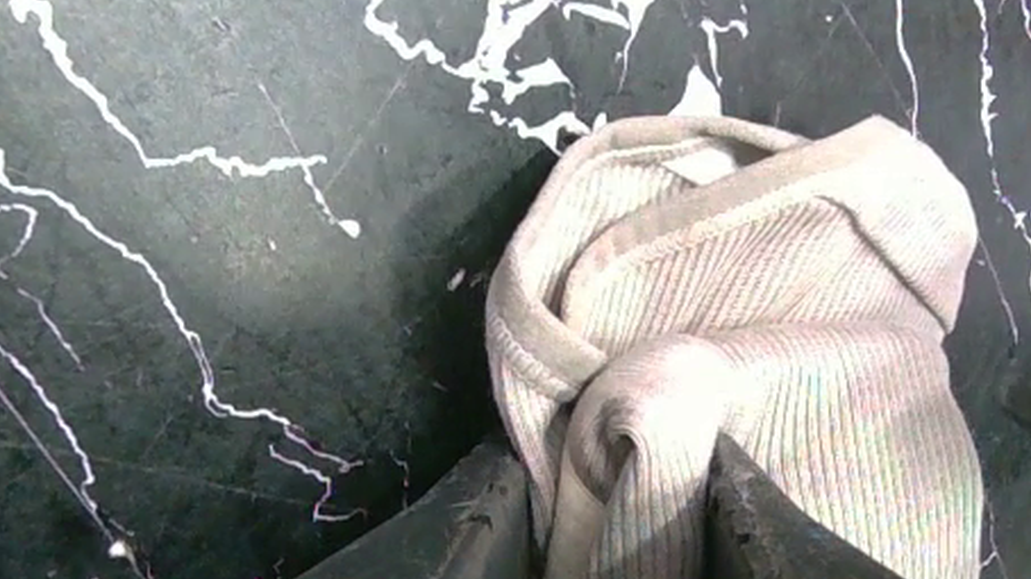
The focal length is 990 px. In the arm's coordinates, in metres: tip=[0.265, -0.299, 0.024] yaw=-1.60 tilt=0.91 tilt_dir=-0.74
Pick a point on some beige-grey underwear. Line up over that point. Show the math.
Beige-grey underwear: pixel (750, 348)
Where the gripper would land: (567, 429)
Offset right in the picture: about 0.014 m
Offset up in the picture: about 0.016 m
Picture right, in the arm's axes = (cos(yaw), sin(yaw)) = (cos(-1.60), sin(-1.60)) = (-0.029, -1.000)
Picture up, in the arm's axes = (-sin(yaw), cos(yaw)) = (1.000, -0.029)
Move = offset right * picture right + offset up * picture up = 0.014 * (-0.029, -1.000) + 0.016 * (1.000, -0.029) = (0.016, -0.014) m
Target = tip + move = (0.265, -0.299) + (0.016, -0.014) = (0.281, -0.313) m
Distance to move = sqrt(0.016^2 + (-0.014)^2) = 0.021 m
Lined up before moving (within 0.02 m)? 0.021 >= 0.02, so no
